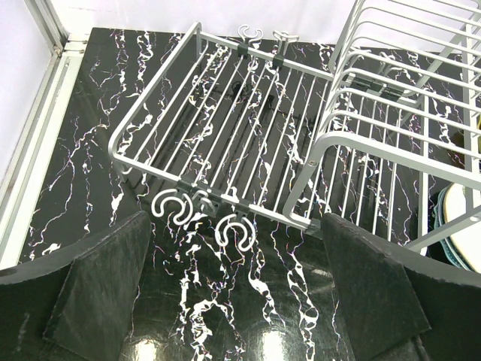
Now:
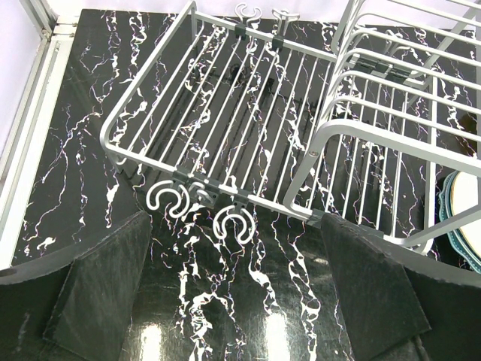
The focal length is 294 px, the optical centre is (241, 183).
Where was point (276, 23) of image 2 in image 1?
[277, 44]
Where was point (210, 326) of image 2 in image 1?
[209, 333]
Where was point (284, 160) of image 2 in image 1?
[283, 173]
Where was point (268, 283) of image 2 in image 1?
[267, 292]
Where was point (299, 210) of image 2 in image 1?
[298, 219]
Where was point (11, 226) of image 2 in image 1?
[17, 231]
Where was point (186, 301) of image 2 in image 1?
[187, 308]
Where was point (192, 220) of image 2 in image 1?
[194, 229]
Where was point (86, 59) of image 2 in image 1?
[94, 73]
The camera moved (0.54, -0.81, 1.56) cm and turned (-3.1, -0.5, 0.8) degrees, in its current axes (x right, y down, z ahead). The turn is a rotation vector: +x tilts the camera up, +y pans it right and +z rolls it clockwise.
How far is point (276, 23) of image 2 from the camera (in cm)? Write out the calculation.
In image 1: (277, 44)
Lens distortion: small
Corrected for the turn = (277, 44) rotated by (3.1, 0.5, -0.8) degrees = (279, 23)
Disparity in x = 279 - 276 = 3 px, too small to triangulate
Estimated depth ≈ 61.8 cm
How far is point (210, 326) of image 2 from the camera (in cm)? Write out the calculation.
In image 1: (209, 333)
Lens distortion: small
Corrected for the turn = (209, 333) rotated by (3.1, 0.5, -0.8) degrees = (214, 314)
Disparity in y = 314 - 326 = -12 px
Pixels from centre = 314 - 183 = 131 px
Depth = (focal length · move down - pixels from centre · move ahead) / disparity = (294 · (-0.81) - 131 · 1.56) / (-12) = (-238.14 - 204.36) / (-12) = -442.5 / (-12) = 36.9 cm
